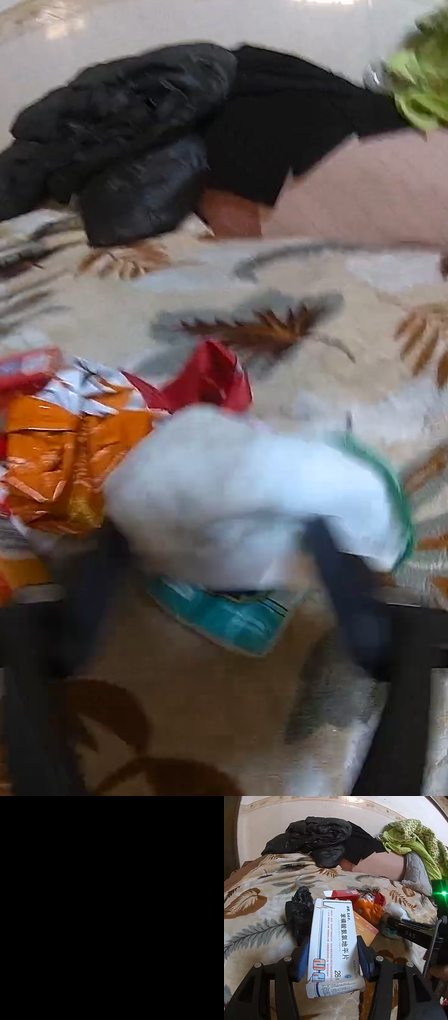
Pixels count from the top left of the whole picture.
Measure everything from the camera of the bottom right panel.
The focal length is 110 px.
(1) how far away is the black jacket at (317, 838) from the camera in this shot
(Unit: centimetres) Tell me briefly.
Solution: That's 45.4 cm.
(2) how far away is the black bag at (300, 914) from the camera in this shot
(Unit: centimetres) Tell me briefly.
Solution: That's 16.1 cm.
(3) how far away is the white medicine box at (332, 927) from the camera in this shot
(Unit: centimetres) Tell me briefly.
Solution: That's 11.9 cm.
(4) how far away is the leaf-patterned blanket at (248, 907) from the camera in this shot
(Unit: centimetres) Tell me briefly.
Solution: That's 20.3 cm.
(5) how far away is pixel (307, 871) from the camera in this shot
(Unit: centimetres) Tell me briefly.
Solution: That's 41.2 cm.
